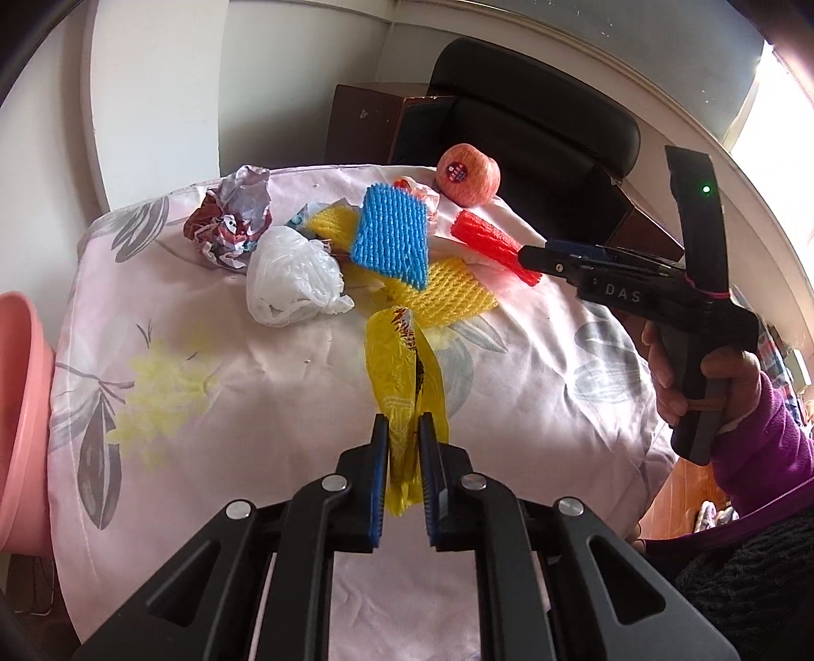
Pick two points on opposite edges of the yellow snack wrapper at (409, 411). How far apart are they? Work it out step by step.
Physical size ≈ 8.2 cm
Endpoints: (395, 304), (421, 492)
Size in pixels = √((421 - 395)² + (492 - 304)²) = 190 px
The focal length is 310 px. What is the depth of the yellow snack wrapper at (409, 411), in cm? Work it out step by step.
Distance = focal length · physical size / size in pixels = 310 · 8.2 / 190 = 13.4 cm
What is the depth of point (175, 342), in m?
0.166
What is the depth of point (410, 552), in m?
0.132
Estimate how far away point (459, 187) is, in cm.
32.9
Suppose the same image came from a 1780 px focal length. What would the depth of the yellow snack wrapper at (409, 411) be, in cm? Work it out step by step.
Distance = focal length · physical size / size in pixels = 1780 · 8.2 / 190 = 76.8 cm
